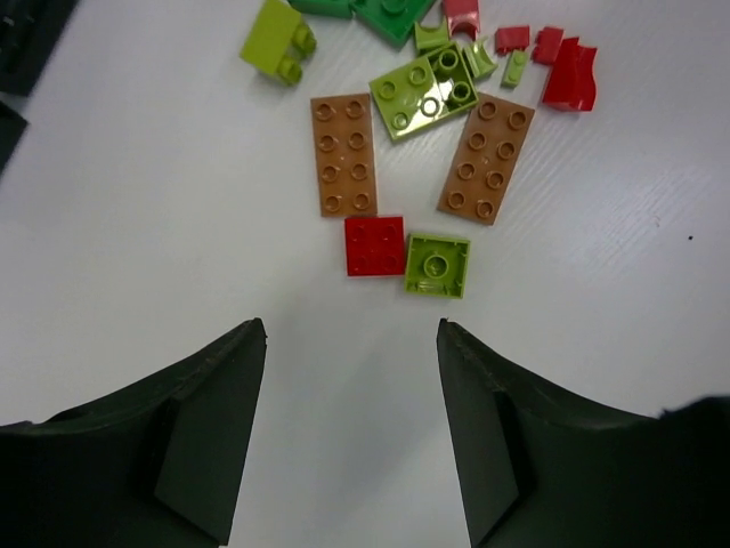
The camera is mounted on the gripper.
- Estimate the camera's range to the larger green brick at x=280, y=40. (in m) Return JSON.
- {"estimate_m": 0.212}
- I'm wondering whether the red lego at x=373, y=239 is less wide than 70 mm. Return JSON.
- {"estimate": true}
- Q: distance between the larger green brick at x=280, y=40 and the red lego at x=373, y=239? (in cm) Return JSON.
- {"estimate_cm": 10.7}
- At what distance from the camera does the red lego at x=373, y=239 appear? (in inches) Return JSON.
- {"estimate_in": 9.4}
